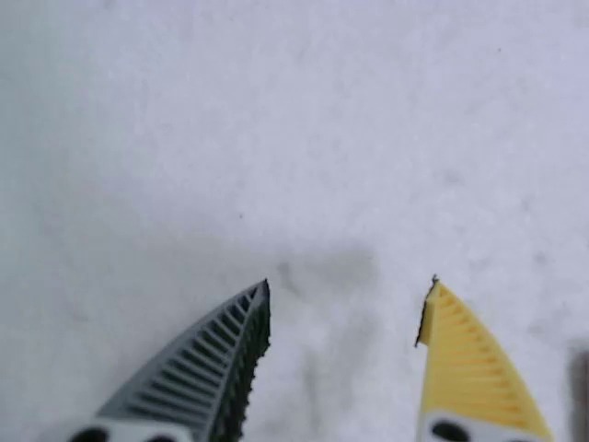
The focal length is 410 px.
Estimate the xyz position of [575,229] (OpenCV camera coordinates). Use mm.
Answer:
(97, 2, 143)

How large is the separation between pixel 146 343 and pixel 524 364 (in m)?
0.128

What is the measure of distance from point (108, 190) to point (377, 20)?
0.364 ft

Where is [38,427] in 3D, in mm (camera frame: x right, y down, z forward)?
(-86, 69, 140)

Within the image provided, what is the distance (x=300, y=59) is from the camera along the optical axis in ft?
0.480

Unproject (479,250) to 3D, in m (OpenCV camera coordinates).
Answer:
(0.063, 0.009, 0.143)

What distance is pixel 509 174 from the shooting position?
0.144 meters

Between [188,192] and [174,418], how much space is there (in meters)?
0.080

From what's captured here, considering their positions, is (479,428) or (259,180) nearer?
(479,428)

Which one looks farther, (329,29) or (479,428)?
(329,29)

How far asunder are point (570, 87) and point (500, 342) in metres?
0.092

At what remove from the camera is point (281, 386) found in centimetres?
14.1

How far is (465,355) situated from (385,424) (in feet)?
0.177

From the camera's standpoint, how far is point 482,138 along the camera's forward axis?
0.145 metres

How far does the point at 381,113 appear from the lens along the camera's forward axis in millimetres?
145

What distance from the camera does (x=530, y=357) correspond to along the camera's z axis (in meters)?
0.141

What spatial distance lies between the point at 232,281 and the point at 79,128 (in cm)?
7.5

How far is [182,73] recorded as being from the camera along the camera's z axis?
14.6 cm

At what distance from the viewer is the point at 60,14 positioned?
147 millimetres

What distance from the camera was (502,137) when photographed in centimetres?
14.5

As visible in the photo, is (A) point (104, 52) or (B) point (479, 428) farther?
(A) point (104, 52)
